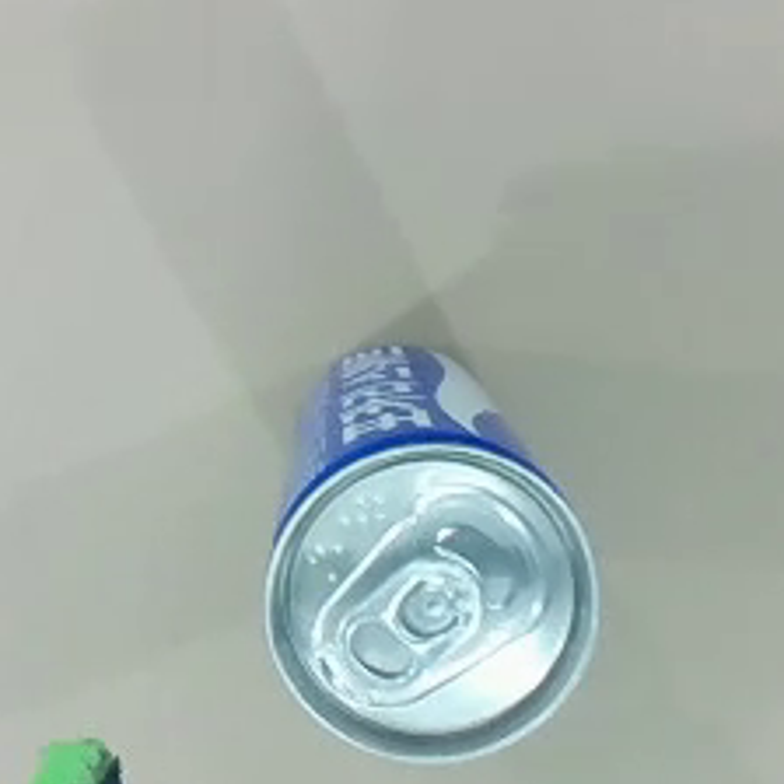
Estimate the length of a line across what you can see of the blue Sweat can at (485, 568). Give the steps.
Real span ≈ 5.3 cm
Endpoints: (278, 527), (597, 591)
Span in the image = √((597 - 278)² + (591 - 527)²) = 325 px
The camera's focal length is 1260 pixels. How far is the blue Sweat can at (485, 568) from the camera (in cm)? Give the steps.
Depth = focal length × real span / span in the image = 1260 × 5.3 / 325 = 20.5 cm
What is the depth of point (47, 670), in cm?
33.1
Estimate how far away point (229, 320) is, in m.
0.318
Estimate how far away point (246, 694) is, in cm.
33.9
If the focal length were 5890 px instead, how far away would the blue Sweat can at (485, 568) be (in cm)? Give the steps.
Depth = focal length × real span / span in the image = 5890 × 5.3 / 325 = 96.1 cm
